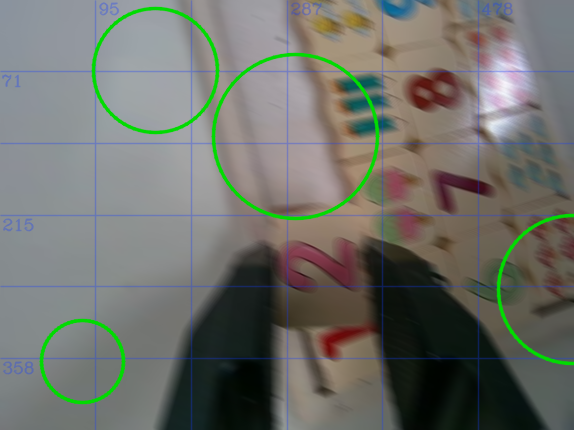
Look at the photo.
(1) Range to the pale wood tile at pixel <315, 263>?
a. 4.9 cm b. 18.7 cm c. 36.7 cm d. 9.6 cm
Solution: d
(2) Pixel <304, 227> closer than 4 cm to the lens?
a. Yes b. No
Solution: b
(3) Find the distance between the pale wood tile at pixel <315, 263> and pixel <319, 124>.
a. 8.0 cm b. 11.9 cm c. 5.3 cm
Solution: c
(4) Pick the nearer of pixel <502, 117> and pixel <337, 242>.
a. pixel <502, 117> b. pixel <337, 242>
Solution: b
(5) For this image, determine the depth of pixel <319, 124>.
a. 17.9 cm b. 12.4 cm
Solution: b
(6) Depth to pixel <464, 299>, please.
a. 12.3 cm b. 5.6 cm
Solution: a
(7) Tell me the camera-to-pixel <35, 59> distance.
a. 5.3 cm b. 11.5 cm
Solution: b
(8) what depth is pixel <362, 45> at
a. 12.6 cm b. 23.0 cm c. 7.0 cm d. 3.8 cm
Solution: a
